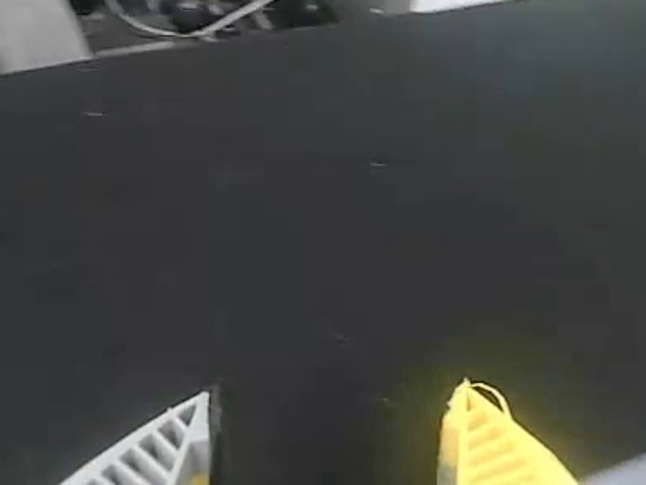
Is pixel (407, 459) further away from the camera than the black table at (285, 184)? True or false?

false

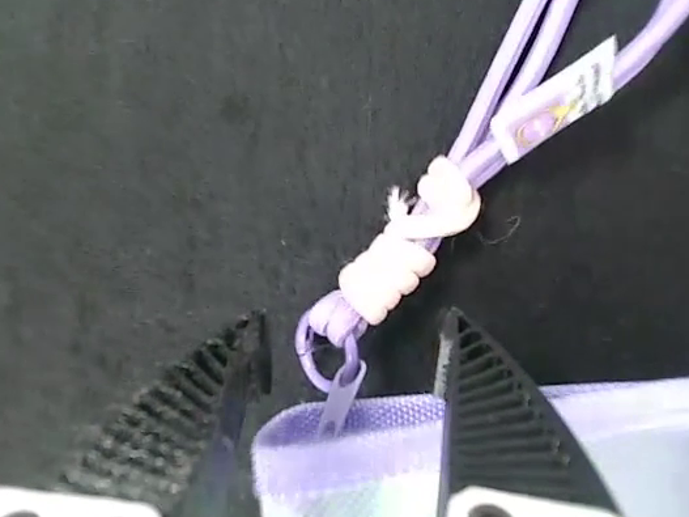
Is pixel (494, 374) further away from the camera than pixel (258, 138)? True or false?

false

